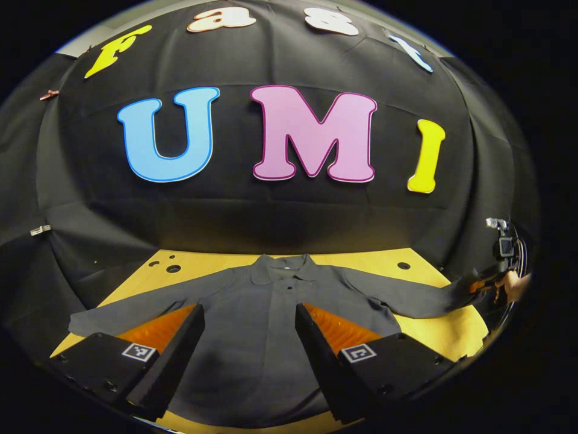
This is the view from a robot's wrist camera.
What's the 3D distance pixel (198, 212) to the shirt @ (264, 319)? ~41.4 cm
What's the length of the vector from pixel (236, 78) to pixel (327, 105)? ~26.5 cm
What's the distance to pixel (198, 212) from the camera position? ~56.5 cm
